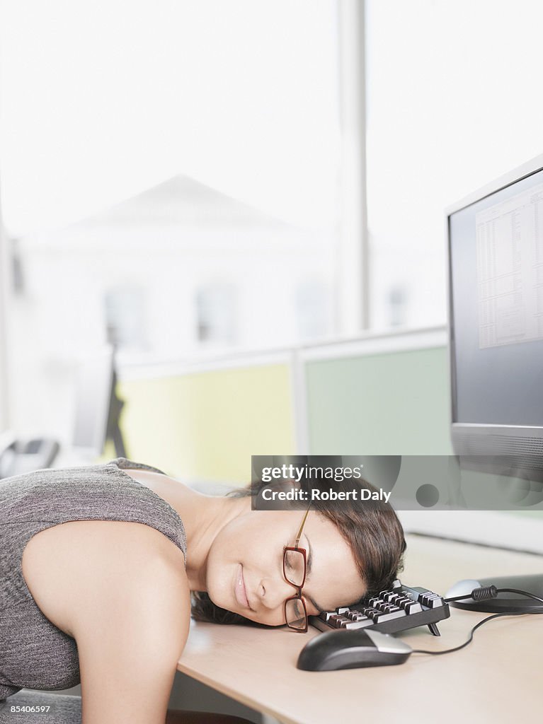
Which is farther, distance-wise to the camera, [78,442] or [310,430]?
[78,442]

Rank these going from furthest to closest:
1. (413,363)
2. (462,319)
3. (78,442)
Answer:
(78,442), (413,363), (462,319)

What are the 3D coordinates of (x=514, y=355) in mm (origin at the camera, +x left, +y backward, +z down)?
(-365, -1042, -10)

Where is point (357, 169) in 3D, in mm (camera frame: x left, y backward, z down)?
(-326, -2617, -728)

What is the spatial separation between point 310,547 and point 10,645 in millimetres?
401

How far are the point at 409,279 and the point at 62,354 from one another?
9654 millimetres

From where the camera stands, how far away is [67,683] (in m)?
0.92

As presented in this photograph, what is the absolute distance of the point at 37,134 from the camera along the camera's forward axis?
8.30 ft

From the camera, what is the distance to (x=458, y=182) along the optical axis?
89.5 inches

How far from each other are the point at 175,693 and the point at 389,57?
2284 millimetres

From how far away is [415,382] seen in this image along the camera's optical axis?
1593 millimetres

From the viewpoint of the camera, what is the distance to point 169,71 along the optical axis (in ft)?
8.45

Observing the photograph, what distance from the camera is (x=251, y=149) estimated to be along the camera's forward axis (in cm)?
269

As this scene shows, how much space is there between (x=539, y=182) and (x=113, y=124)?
1.96 m

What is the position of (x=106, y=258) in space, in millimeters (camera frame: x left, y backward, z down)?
(2830, -11898, -1779)

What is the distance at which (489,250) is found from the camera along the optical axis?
1106 mm

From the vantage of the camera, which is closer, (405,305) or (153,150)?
(153,150)

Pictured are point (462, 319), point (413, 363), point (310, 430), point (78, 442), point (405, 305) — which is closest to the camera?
point (462, 319)

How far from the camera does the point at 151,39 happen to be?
8.38 ft

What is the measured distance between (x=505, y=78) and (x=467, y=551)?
1.44m

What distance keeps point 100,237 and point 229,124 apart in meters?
9.63

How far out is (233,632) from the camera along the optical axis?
923 millimetres

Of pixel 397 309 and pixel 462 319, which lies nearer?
pixel 462 319
